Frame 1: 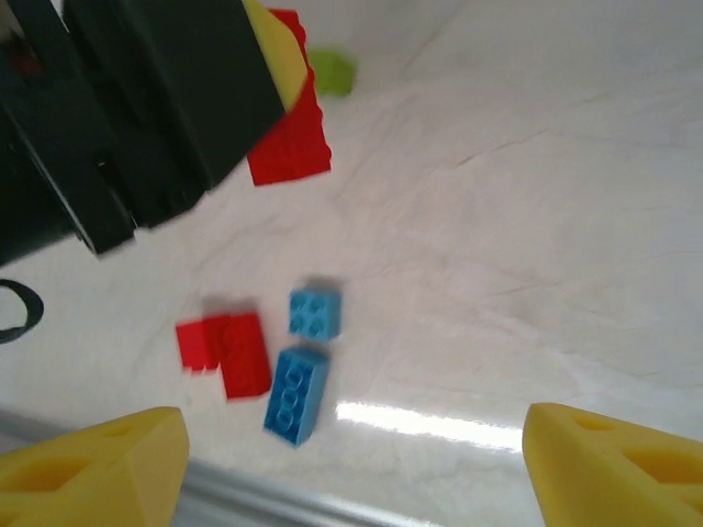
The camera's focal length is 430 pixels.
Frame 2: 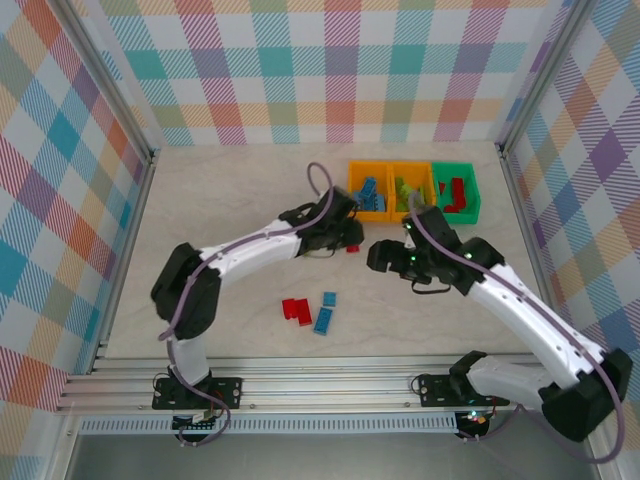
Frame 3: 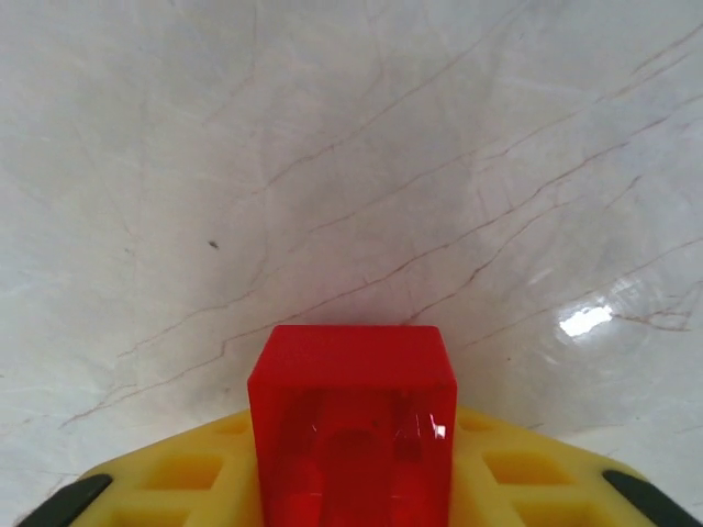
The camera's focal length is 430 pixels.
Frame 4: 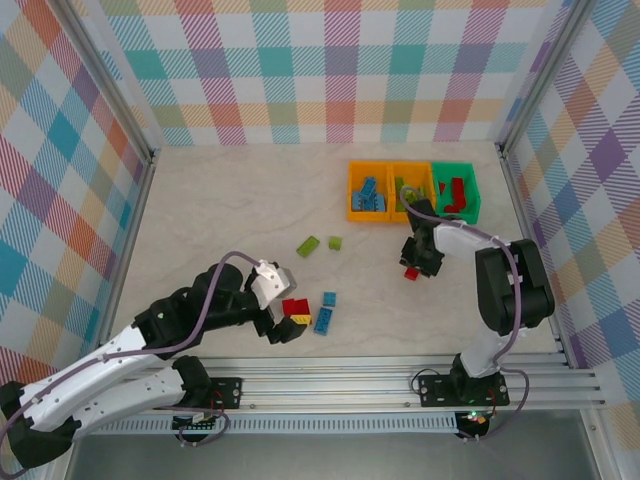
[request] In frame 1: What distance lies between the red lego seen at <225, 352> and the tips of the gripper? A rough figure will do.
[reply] 26 centimeters
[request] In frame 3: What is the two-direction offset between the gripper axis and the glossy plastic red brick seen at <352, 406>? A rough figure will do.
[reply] Left by 0 centimeters; up by 2 centimeters
